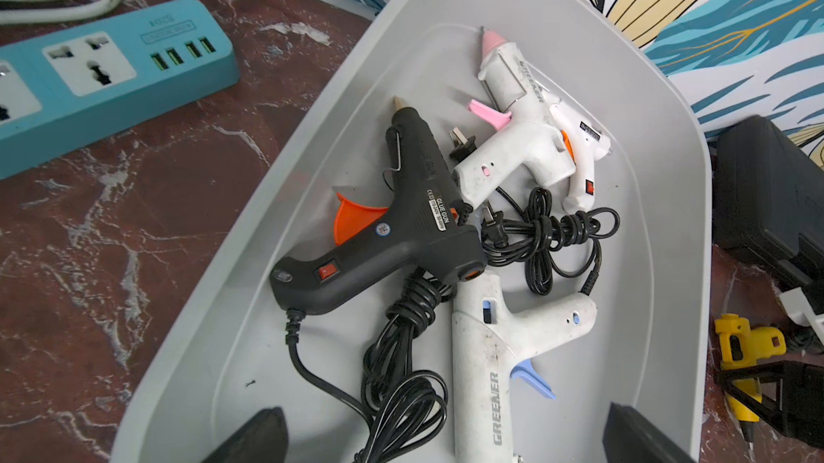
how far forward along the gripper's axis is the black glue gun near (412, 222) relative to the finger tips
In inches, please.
6.1
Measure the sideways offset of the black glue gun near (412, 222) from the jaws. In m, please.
left 0.023
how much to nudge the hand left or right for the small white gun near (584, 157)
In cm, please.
right 15.0
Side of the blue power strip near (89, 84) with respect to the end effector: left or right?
left
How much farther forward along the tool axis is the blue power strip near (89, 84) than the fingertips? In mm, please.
160
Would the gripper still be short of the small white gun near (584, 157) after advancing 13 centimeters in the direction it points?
yes
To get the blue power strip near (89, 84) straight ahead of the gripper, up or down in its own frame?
up
